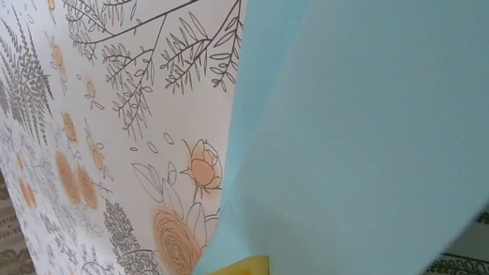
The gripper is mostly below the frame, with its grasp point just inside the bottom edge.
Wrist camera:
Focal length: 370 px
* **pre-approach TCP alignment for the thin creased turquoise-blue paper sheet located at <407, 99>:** Right by 0.019 m, up by 0.053 m
